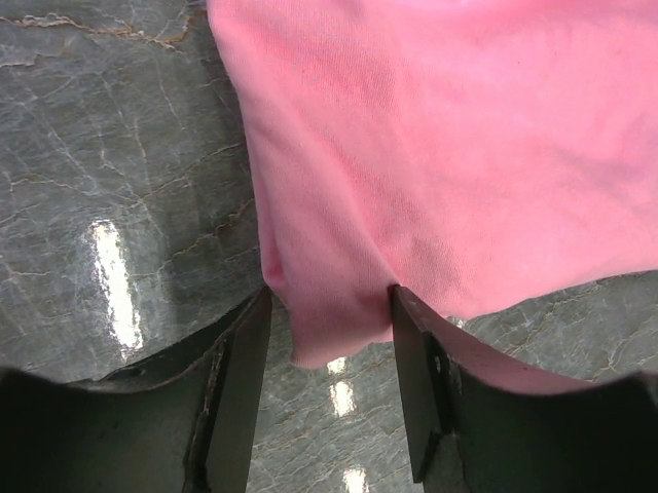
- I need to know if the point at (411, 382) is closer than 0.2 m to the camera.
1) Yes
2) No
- 1)
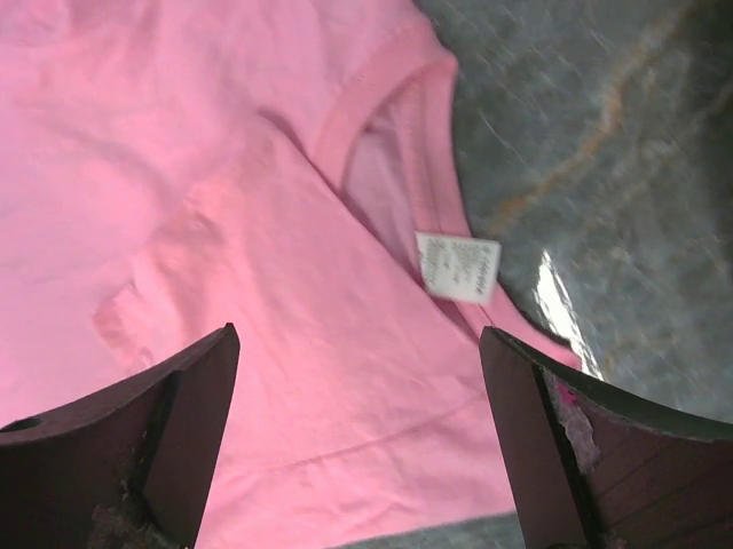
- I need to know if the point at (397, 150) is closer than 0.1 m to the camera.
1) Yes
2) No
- 2)
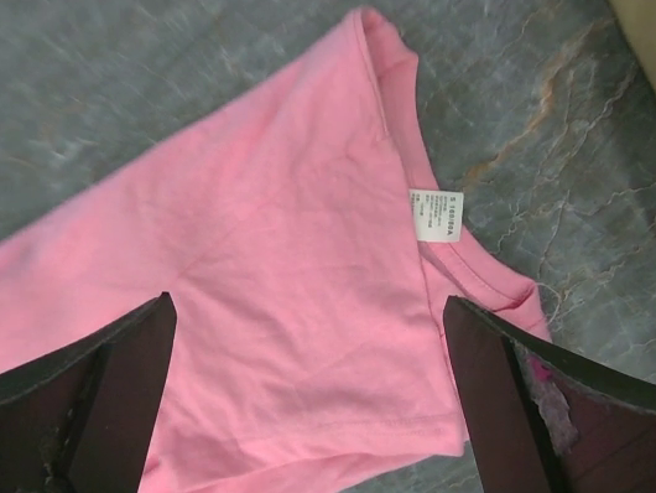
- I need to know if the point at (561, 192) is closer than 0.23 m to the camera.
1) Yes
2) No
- 2)
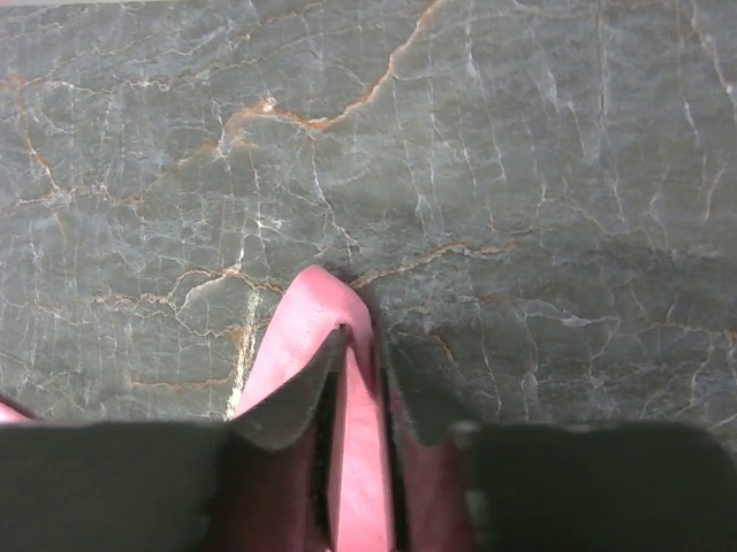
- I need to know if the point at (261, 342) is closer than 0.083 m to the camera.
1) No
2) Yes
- 1)
